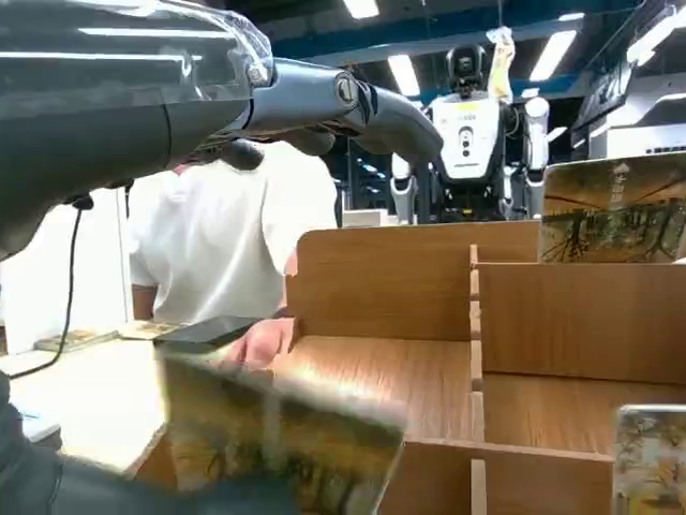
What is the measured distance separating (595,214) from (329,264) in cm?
13.0

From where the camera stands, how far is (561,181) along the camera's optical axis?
18.7 centimetres

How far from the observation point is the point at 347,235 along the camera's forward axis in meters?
0.257

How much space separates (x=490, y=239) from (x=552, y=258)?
0.037m

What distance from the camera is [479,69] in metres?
2.005

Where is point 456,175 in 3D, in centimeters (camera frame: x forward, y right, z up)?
(196.3, 46.3, 33.8)

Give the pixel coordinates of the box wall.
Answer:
(392, 279)

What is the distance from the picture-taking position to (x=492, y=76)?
1.917 m

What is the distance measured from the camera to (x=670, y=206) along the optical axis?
0.188m

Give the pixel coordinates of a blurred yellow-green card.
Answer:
(278, 433)

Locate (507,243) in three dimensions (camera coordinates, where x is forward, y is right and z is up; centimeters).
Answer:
(23.9, 8.2, 0.7)

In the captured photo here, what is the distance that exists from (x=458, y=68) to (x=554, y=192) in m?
2.062

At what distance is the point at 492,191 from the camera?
2.031 metres

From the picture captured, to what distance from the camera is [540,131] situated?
74.55 inches

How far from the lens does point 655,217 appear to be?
7.56 inches
